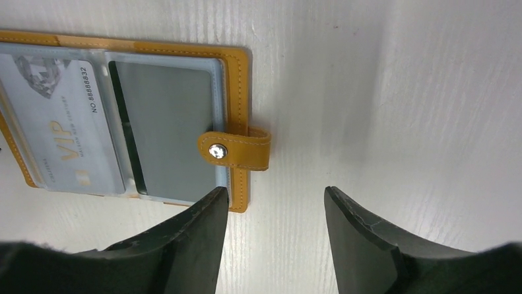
For the fingertips to be even with the thin credit card at pixel (55, 106), the arm must advance 2.0 inches.
To be in line with the thin credit card at pixel (55, 106), the fingertips should slide 5.2 inches to the left.
